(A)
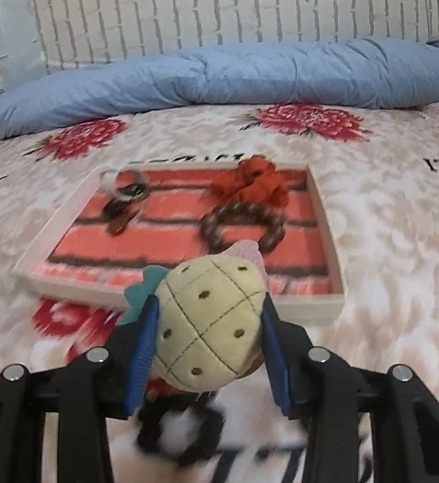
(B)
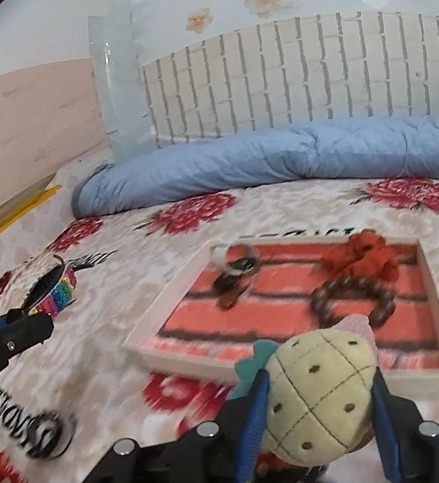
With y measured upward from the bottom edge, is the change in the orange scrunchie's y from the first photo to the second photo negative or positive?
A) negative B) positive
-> A
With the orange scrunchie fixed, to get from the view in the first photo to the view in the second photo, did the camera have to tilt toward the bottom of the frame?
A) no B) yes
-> A
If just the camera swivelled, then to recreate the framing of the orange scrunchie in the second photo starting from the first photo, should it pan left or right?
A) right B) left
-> B
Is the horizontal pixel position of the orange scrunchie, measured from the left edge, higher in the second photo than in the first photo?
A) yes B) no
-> A
